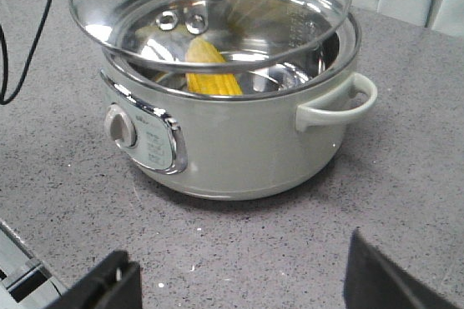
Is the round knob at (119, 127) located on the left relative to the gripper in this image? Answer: Yes.
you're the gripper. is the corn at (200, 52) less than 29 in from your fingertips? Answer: Yes.
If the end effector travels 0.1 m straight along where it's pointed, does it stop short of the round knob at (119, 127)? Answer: Yes.
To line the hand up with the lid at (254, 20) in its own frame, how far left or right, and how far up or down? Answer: Right: 2.0 cm; up: 6.0 cm.
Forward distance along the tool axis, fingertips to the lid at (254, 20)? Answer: 40.3 cm.
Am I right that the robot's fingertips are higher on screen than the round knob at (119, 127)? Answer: No.
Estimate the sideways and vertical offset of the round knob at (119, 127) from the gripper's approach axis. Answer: Left: 10.2 cm; down: 2.4 cm.
